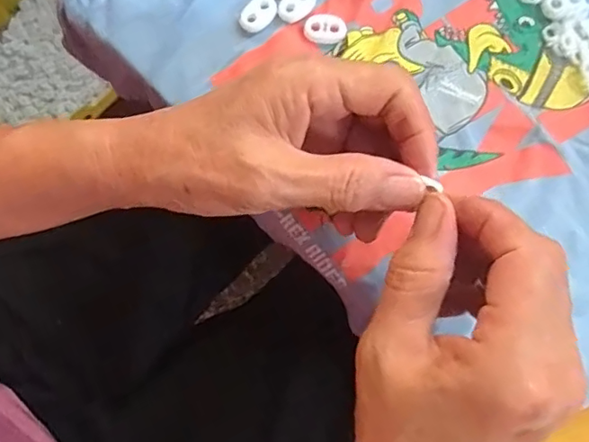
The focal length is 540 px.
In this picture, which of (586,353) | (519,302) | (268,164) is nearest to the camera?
(519,302)

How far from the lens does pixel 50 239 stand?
395mm

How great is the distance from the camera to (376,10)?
0.291m

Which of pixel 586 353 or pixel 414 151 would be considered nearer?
pixel 414 151

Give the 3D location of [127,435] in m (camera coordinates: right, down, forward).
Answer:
(-0.120, 0.152, 0.394)

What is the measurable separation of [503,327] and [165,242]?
28.9cm

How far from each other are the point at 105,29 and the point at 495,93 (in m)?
0.217

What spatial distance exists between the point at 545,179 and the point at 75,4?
27.1 centimetres

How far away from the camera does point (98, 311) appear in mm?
405

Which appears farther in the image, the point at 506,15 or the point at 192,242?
the point at 192,242

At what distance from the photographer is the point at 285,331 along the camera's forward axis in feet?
1.416

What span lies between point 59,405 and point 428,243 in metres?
0.309

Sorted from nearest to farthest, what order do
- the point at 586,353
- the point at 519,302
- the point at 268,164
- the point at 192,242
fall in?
the point at 519,302 → the point at 268,164 → the point at 586,353 → the point at 192,242

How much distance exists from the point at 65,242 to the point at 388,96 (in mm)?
288

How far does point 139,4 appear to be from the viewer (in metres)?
0.290

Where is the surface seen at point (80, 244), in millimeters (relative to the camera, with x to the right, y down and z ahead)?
(-161, 17, 400)

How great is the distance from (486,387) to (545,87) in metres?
0.179

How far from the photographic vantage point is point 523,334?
0.591 feet

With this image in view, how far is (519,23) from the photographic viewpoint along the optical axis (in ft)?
0.961

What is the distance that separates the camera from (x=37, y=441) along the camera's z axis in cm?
35.8

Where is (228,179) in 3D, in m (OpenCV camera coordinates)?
(-0.025, -0.016, 0.204)

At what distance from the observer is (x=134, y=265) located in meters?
0.412

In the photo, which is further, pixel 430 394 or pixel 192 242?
pixel 192 242
